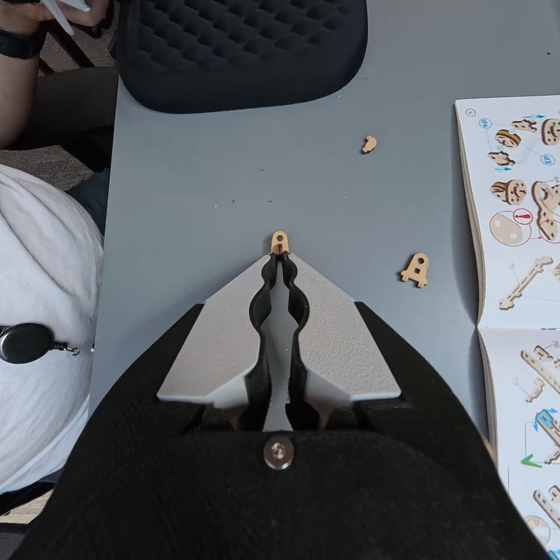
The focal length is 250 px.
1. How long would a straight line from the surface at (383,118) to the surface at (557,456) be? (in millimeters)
222mm.
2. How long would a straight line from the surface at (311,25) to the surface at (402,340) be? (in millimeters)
213mm.
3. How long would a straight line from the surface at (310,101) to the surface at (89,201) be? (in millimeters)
298mm.
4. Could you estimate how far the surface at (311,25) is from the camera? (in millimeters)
168mm.
